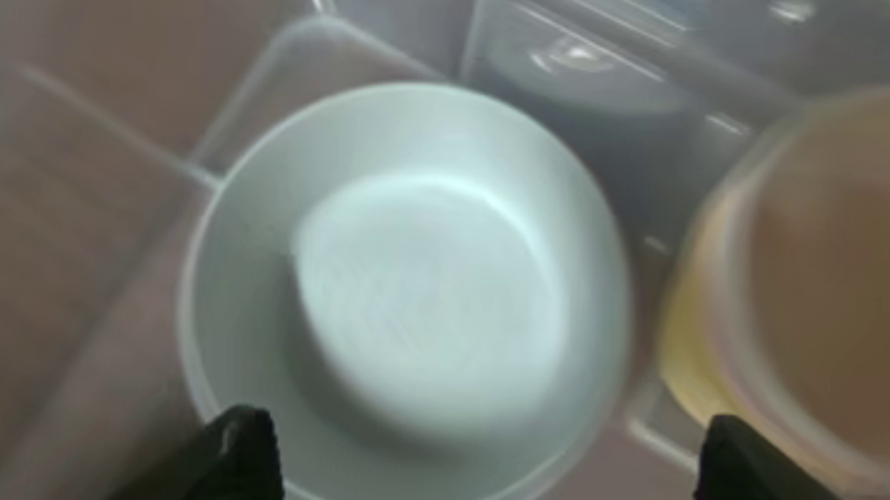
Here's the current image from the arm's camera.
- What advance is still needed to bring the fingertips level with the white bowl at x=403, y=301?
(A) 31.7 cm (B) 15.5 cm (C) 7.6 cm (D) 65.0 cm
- B
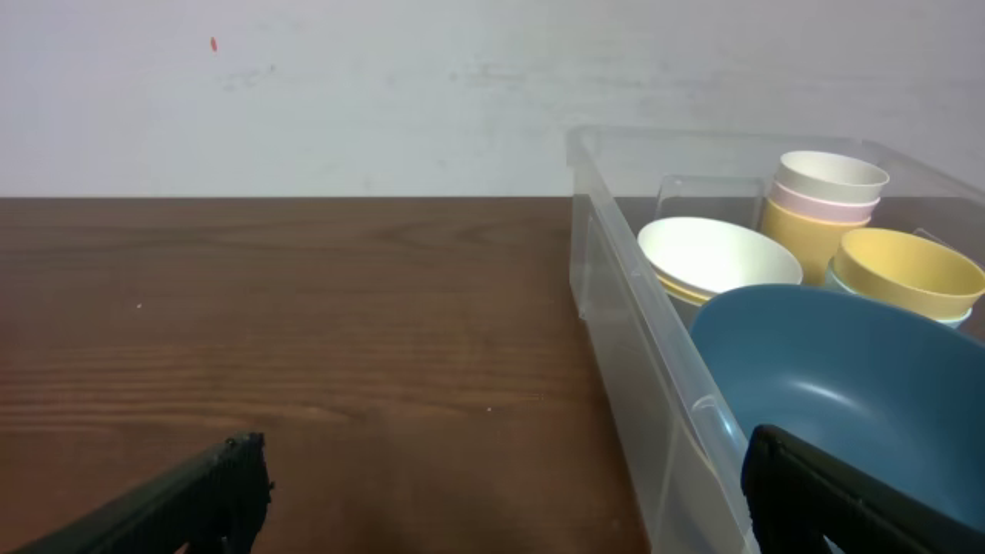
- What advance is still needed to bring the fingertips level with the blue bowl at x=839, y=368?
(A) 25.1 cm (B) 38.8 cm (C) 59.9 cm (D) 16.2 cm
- D
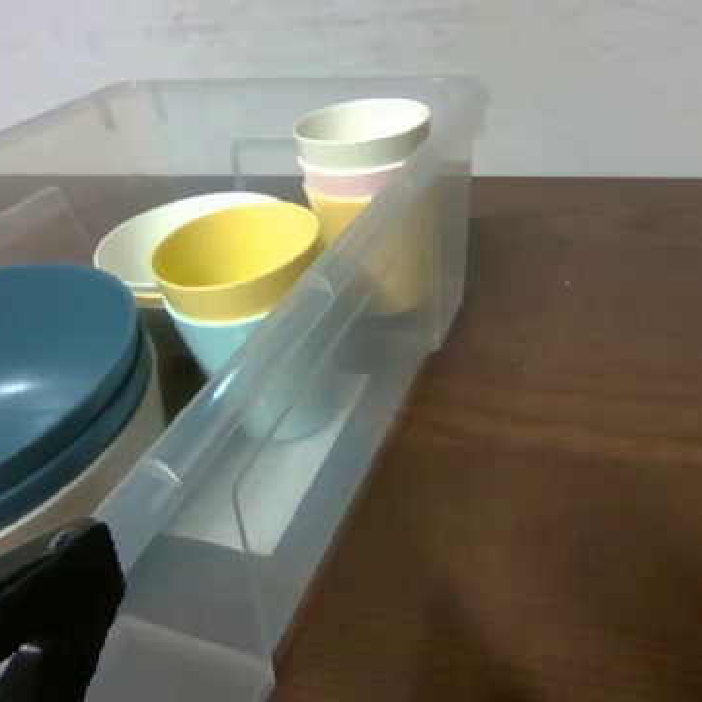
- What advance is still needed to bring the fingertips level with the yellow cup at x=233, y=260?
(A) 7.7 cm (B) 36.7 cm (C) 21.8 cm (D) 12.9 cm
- C
